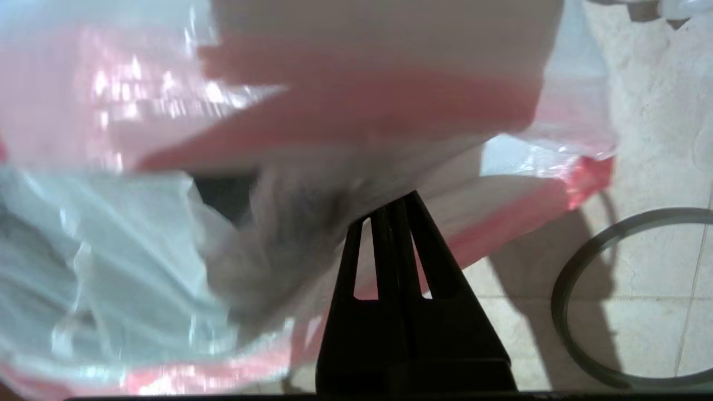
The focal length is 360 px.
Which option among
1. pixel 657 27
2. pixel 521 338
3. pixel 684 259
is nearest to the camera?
pixel 657 27

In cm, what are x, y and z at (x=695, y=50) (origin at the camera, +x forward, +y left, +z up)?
(34.8, -33.0, 14.9)

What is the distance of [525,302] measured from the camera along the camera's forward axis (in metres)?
0.464

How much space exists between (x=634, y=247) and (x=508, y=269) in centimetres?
14.1

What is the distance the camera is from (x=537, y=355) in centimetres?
48.5

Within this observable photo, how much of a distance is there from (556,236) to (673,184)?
128 millimetres

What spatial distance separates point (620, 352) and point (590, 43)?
0.381 meters

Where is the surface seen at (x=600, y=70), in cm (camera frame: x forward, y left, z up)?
(36.7, -25.1, 13.6)

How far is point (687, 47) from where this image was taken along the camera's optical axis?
349 millimetres

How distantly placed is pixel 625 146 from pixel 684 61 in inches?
3.59

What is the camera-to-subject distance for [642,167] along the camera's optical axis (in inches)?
15.29

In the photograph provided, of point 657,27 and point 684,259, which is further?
point 684,259

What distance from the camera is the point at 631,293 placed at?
1.422 feet

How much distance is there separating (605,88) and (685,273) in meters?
0.239

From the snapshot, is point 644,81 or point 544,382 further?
point 544,382

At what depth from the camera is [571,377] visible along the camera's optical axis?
48.6 centimetres

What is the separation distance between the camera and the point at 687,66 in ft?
1.160

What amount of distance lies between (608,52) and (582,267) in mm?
241

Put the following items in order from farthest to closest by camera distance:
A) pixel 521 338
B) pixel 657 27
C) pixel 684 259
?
pixel 521 338 > pixel 684 259 > pixel 657 27

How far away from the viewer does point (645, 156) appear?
0.385m

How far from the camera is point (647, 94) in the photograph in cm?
36.7

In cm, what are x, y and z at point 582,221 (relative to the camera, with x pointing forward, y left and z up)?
(41.9, -26.4, -2.2)

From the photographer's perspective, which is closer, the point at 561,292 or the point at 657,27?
the point at 657,27
